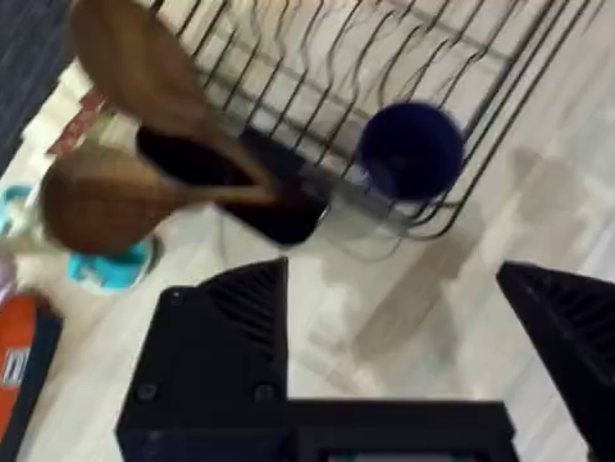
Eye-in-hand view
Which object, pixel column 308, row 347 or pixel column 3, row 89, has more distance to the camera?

In this photo, of pixel column 308, row 347 and pixel column 3, row 89, the more distant one is pixel column 3, row 89.

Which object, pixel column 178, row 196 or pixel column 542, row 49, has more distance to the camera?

In this photo, of pixel column 178, row 196 and pixel column 542, row 49, the more distant one is pixel column 542, row 49.

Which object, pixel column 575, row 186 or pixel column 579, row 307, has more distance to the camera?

In this photo, of pixel column 575, row 186 and pixel column 579, row 307, the more distant one is pixel column 575, row 186.

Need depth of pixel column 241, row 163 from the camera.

The camera is separated from pixel column 241, row 163 by 34.8 centimetres.

